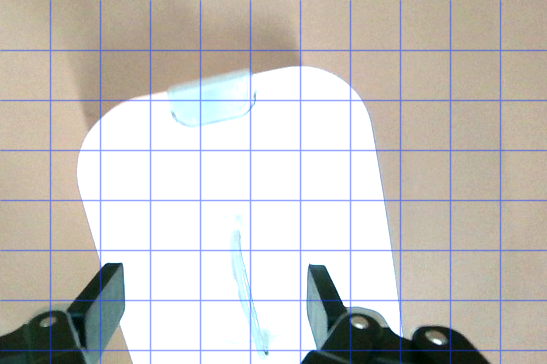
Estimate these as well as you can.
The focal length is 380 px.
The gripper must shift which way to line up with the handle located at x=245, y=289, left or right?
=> right
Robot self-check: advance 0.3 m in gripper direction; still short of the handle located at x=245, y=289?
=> no
